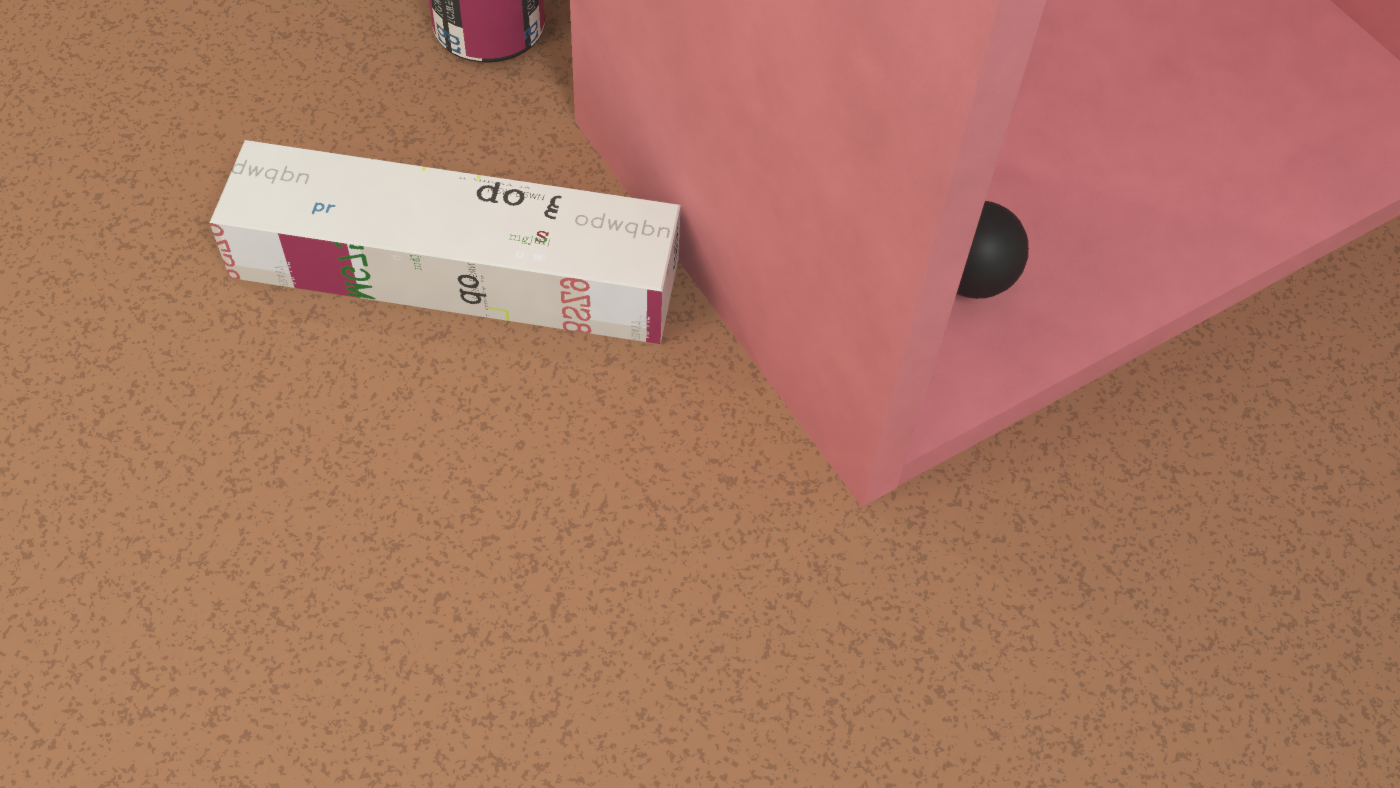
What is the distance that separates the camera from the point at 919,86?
423mm

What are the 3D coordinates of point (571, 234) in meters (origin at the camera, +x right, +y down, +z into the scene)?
(-0.052, -0.064, 0.611)

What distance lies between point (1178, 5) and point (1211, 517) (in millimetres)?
271

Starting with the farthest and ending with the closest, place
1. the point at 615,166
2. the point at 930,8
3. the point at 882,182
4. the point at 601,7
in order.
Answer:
the point at 615,166 → the point at 601,7 → the point at 882,182 → the point at 930,8

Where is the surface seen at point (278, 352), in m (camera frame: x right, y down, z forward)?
(-0.172, -0.017, 0.621)

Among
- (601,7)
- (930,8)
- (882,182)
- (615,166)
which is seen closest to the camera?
(930,8)

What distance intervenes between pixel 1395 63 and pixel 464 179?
438mm

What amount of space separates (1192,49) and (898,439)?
0.28m

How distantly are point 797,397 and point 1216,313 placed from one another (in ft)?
0.63

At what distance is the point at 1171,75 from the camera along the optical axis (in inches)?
27.67

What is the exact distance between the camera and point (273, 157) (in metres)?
0.63

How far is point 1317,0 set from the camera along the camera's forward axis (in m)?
0.73

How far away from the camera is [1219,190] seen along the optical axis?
26.23 inches

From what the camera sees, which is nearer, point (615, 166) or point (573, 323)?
point (573, 323)

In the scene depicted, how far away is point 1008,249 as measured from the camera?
59.9 centimetres

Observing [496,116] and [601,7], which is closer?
[601,7]

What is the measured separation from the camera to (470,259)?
1.976 feet

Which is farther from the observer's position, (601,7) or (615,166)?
(615,166)

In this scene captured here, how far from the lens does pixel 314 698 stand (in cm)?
54.2

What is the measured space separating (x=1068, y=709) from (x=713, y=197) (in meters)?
0.23

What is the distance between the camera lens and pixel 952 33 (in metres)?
0.40

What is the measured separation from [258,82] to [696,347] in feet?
0.81

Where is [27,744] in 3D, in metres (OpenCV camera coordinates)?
(-0.234, 0.122, 0.529)
